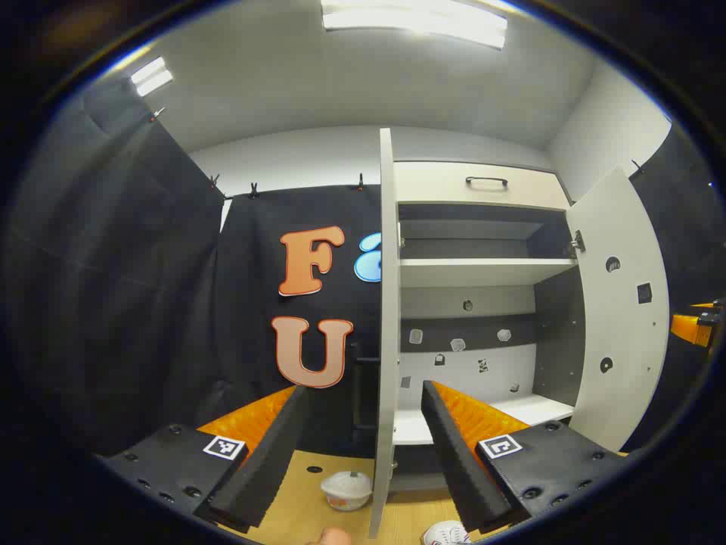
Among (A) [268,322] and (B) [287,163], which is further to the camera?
(B) [287,163]

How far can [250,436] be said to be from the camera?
0.078 m

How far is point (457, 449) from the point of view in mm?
68

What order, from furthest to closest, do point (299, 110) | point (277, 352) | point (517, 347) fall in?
point (299, 110)
point (277, 352)
point (517, 347)

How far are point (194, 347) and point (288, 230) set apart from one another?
67.5cm

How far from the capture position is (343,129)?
1.886m

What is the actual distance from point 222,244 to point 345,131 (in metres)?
1.689

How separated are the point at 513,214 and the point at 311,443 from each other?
3.816ft

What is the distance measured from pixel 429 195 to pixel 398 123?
198.5 cm

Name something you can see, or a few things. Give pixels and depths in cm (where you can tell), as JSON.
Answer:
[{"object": "white shoe", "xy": [446, 534]}, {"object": "white bowl", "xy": [346, 490]}, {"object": "shoe cabinet", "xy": [484, 185], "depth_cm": 50.8}]

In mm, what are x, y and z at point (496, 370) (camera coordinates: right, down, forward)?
(419, 348, 618)

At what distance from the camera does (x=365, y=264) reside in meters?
0.906

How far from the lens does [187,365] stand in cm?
65.4

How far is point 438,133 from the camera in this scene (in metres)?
1.876

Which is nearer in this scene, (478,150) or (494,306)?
(494,306)

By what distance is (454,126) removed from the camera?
1845 mm

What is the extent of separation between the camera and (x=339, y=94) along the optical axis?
152.1cm

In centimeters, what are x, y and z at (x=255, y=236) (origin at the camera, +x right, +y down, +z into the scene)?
(-47.0, -17.9, 97.2)
